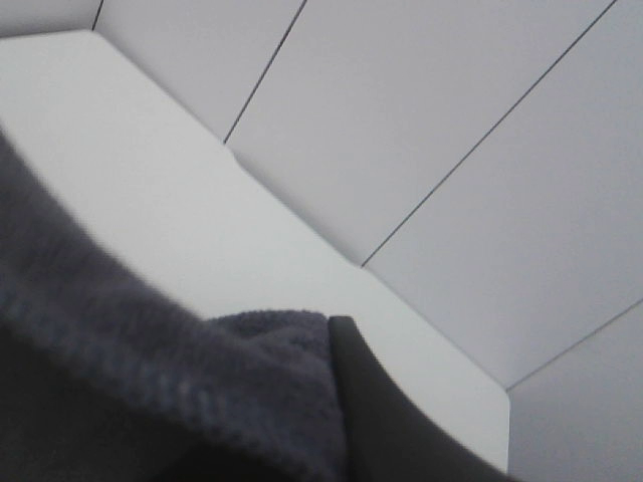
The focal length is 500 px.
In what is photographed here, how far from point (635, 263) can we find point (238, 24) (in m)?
0.614

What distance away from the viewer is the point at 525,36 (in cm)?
57.5

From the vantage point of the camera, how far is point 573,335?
27.79 inches

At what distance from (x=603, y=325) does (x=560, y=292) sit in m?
0.071

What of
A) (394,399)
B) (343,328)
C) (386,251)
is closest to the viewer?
(394,399)

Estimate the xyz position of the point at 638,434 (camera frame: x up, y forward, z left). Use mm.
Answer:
(-296, 711, -445)

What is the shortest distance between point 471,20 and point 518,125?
0.449 ft

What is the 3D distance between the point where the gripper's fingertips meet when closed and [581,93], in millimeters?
574

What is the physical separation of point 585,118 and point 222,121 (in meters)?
0.512

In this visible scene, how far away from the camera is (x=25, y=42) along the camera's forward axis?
2.318 feet

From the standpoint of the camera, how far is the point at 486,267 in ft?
2.350

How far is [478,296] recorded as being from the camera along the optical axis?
2.430 feet

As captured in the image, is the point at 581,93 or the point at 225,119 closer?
the point at 581,93

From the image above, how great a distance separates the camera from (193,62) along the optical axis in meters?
0.776

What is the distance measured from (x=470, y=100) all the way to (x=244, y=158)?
36.2 centimetres

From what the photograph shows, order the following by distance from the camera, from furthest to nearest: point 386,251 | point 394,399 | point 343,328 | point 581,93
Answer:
point 386,251 > point 581,93 > point 343,328 > point 394,399

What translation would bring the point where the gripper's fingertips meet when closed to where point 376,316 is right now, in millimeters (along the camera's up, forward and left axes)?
(-109, 640, -82)

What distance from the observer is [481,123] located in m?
0.635

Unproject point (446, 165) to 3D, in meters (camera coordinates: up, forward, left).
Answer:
(0.079, 0.678, -0.168)

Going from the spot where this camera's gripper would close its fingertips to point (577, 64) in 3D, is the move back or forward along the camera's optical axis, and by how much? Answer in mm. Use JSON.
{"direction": "forward", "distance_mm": 448}

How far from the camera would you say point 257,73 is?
0.741m

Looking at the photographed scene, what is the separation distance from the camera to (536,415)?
0.780 metres

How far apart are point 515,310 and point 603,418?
198mm

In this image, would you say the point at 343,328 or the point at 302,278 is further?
the point at 302,278

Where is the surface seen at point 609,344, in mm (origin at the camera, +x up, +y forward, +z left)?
(-164, 686, -389)

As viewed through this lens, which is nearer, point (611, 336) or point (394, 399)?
point (394, 399)

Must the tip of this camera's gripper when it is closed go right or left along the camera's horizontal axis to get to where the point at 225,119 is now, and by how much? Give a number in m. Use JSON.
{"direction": "left", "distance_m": 0.153}
